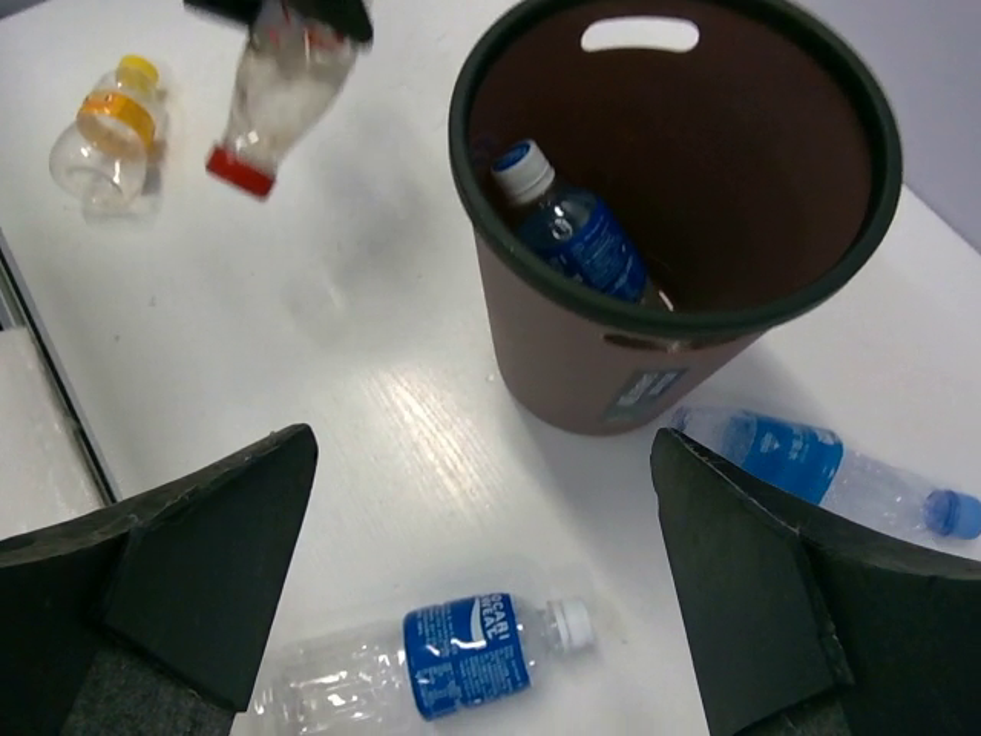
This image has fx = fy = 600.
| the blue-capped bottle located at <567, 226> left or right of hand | right |
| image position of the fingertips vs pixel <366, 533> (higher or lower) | higher |
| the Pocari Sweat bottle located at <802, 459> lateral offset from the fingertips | right by 20.6 centimetres |
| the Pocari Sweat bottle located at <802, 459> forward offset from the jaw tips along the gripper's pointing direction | 13.1 centimetres |
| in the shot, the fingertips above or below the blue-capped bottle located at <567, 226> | below |
